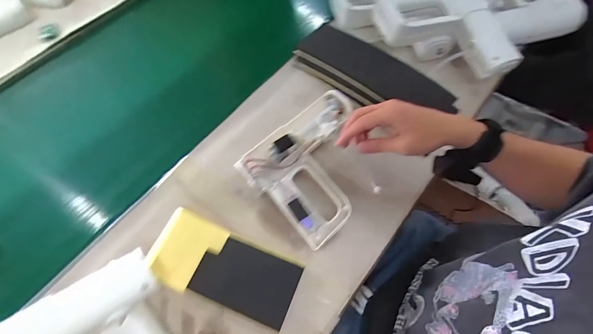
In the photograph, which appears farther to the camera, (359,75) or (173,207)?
(359,75)

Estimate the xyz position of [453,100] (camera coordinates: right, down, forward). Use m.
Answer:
(0.274, -0.116, 0.544)

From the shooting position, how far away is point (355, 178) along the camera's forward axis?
1.641 ft

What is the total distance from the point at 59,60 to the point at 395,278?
834 mm

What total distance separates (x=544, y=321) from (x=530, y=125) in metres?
1.067

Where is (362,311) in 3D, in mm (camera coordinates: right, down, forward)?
(117, 253, 548)

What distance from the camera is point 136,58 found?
0.778 metres

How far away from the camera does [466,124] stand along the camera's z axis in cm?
40.4

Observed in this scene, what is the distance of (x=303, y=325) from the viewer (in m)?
0.413

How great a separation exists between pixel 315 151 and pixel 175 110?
47.9cm

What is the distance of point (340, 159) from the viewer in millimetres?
516

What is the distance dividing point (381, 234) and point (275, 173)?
7.36 inches

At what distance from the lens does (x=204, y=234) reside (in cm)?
46.2

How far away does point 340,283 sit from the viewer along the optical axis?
0.444 metres

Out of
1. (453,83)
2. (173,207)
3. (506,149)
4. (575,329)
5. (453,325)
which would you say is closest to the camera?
(575,329)

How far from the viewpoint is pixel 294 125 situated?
0.543 meters

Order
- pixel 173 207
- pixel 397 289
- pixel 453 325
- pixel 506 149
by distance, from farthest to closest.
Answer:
pixel 397 289 → pixel 173 207 → pixel 506 149 → pixel 453 325

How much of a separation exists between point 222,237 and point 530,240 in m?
0.374

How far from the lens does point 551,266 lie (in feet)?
0.854

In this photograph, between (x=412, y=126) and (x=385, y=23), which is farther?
(x=385, y=23)

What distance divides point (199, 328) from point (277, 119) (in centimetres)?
34.1

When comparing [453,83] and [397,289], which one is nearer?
[397,289]

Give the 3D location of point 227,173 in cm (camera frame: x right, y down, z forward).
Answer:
(-11.2, 1.1, 51.0)
